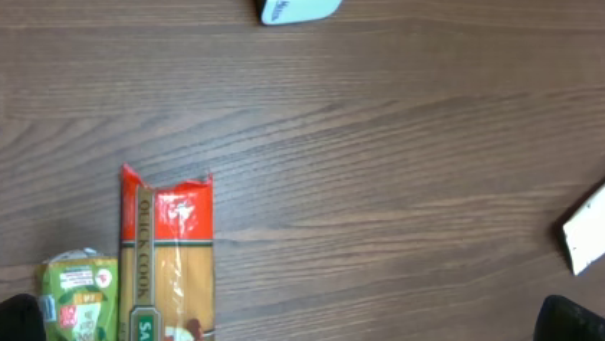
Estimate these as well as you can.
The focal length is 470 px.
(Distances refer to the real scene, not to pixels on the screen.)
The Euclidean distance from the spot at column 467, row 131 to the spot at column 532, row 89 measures 12.4 centimetres.
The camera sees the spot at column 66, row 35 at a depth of 42.4 centimetres.
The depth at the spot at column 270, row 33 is 49.7 centimetres.
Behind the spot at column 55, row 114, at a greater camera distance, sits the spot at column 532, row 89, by 20.1 centimetres.
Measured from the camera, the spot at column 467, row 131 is 56.3 centimetres away.
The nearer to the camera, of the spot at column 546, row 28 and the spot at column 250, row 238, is the spot at column 250, row 238.
